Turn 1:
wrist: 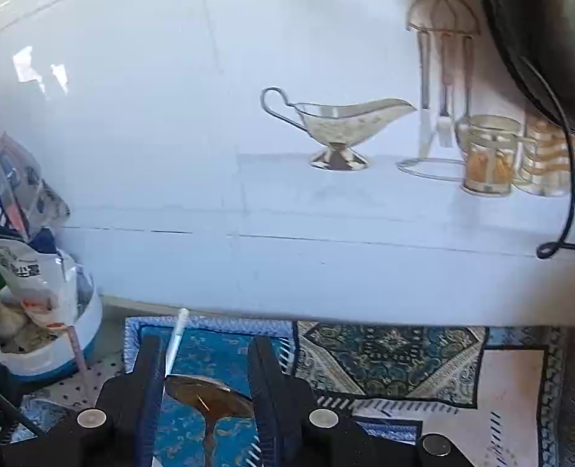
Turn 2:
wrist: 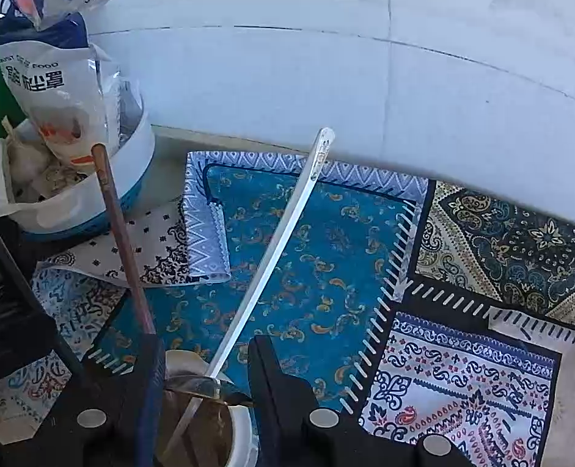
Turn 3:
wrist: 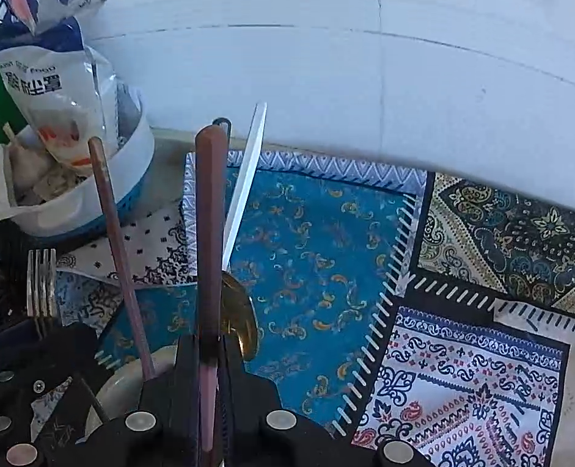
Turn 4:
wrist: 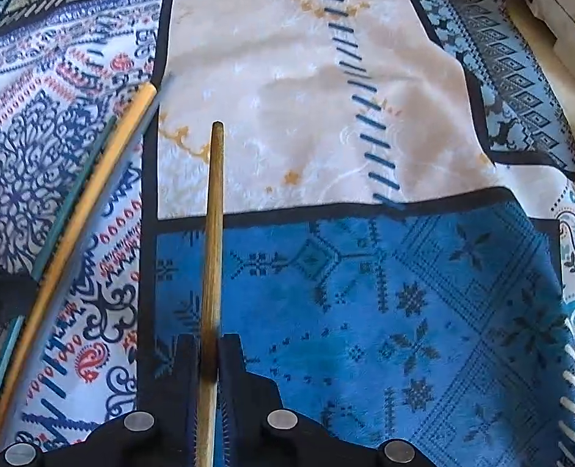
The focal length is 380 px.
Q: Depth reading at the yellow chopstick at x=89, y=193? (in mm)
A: 148 millimetres
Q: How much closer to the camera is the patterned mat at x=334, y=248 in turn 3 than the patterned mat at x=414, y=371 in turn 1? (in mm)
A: 95 millimetres
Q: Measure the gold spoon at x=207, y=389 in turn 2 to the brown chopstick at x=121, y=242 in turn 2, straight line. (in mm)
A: 86 millimetres
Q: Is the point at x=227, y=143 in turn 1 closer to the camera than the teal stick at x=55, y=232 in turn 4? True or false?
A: False
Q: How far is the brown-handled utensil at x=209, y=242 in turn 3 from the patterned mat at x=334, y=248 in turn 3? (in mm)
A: 252 millimetres
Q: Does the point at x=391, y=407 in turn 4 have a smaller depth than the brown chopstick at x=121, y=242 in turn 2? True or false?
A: True
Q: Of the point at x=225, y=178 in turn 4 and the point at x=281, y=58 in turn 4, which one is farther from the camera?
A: The point at x=281, y=58 in turn 4
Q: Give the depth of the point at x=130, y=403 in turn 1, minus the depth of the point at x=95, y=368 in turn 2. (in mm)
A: -203 millimetres
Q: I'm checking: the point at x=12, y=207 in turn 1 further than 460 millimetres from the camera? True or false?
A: False
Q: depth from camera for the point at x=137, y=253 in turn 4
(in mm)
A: 147 millimetres
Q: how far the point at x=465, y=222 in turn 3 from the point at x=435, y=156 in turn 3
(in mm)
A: 66 millimetres
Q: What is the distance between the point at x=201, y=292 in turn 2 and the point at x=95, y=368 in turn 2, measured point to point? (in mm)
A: 117 millimetres
